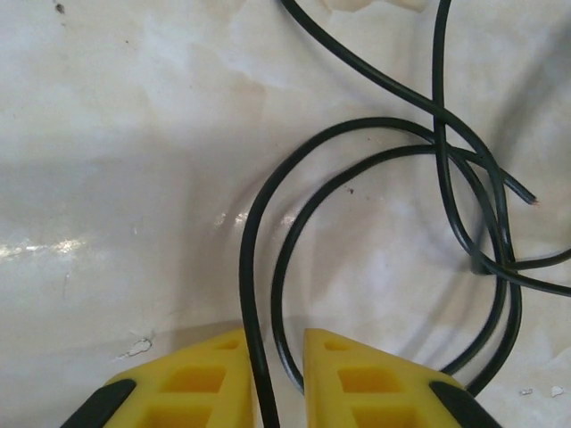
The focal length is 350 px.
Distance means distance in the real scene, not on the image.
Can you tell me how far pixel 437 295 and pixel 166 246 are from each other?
8.8 cm

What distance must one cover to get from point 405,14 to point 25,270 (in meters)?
0.13

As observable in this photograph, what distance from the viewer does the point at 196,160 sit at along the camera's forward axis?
92mm

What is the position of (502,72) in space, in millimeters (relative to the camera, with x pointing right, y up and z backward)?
(83, 53, -128)

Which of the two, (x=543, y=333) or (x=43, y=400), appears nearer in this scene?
(x=43, y=400)

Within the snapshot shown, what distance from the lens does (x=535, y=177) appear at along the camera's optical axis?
0.13 m

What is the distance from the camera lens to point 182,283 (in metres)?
0.09

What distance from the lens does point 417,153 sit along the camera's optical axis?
11.3 cm

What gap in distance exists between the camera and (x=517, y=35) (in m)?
0.13

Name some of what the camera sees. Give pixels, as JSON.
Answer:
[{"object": "black cable", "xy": [245, 267]}]

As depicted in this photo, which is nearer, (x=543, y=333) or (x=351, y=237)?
(x=351, y=237)

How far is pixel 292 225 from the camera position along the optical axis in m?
0.10

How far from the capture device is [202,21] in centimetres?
9.3

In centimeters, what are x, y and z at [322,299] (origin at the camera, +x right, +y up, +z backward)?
(1.3, -2.4, -10.3)

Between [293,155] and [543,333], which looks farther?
[543,333]

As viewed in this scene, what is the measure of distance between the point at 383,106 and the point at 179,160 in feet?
0.21

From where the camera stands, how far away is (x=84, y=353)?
3.25 inches

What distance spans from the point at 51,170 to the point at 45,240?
0.02 meters
